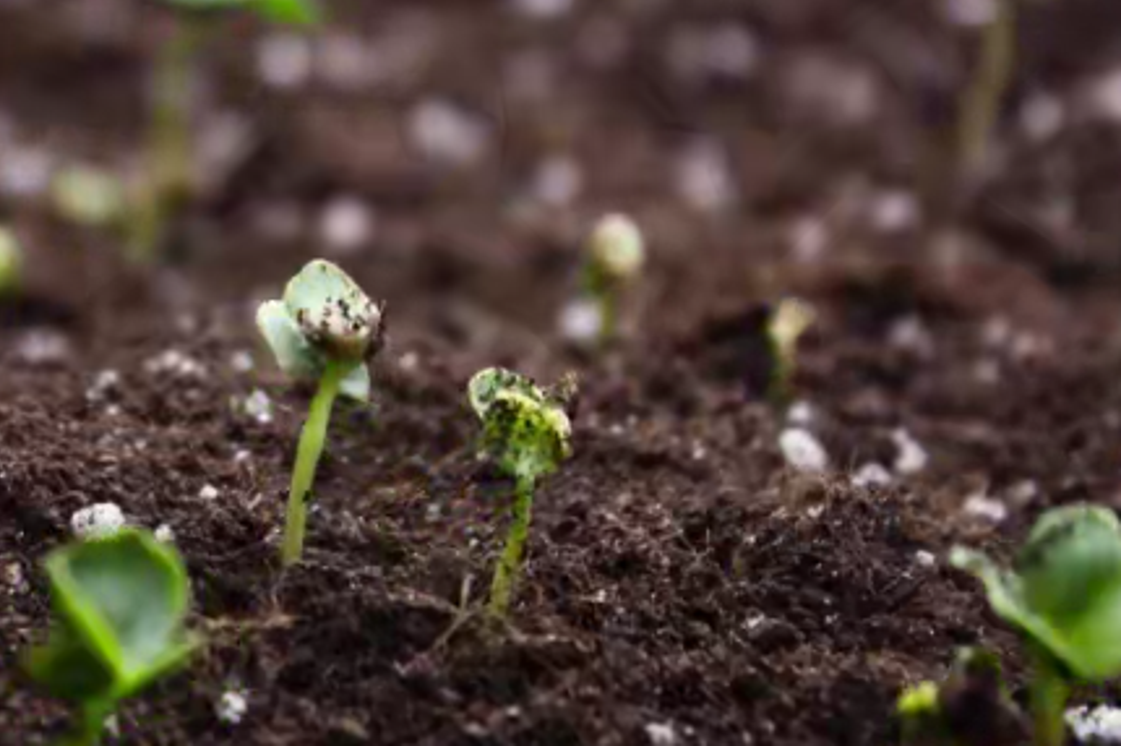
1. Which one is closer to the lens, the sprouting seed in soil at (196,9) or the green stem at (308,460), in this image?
green stem
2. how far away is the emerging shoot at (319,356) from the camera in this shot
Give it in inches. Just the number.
10.8
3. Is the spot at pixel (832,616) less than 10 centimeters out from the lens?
No.
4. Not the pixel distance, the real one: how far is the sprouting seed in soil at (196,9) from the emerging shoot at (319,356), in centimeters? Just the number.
12.4
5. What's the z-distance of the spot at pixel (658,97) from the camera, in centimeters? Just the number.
46.0
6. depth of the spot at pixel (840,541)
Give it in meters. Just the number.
0.287
